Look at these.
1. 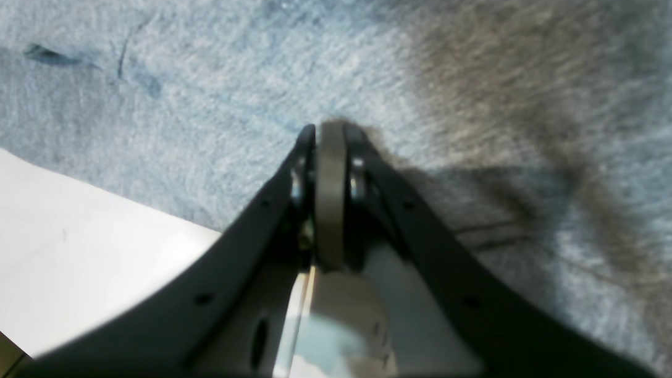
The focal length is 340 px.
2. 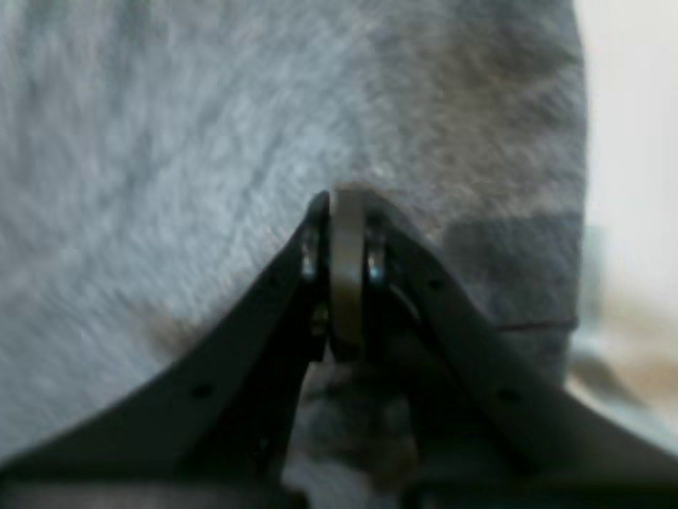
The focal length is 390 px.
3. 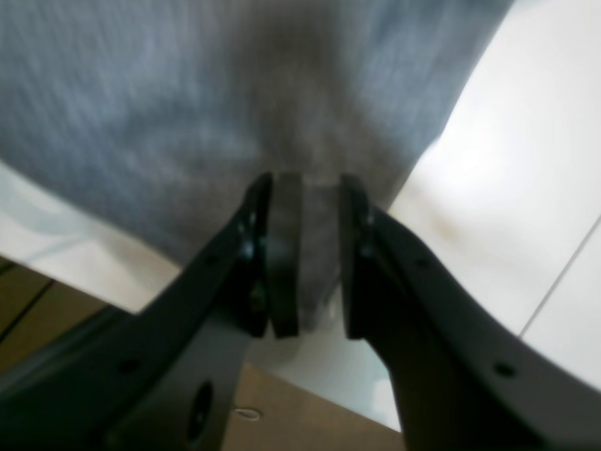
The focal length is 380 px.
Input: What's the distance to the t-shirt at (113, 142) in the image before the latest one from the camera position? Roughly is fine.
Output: Its depth is about 12 centimetres.
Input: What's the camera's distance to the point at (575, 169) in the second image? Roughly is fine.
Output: Estimated at 10 centimetres.
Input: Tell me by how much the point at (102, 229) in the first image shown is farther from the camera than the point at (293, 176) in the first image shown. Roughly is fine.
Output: The point at (102, 229) in the first image shown is 9 centimetres farther back.
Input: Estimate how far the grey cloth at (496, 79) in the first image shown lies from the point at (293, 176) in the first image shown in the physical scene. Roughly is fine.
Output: ~6 centimetres
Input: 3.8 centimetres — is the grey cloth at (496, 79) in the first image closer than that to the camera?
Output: No.
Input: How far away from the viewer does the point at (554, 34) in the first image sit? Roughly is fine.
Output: Close to 9 centimetres.
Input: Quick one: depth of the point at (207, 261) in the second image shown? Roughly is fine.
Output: It's roughly 13 centimetres from the lens.
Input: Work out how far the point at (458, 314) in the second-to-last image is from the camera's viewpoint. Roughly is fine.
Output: Roughly 7 centimetres.
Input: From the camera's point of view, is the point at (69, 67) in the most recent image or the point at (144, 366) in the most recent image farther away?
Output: The point at (69, 67) in the most recent image lies farther out.
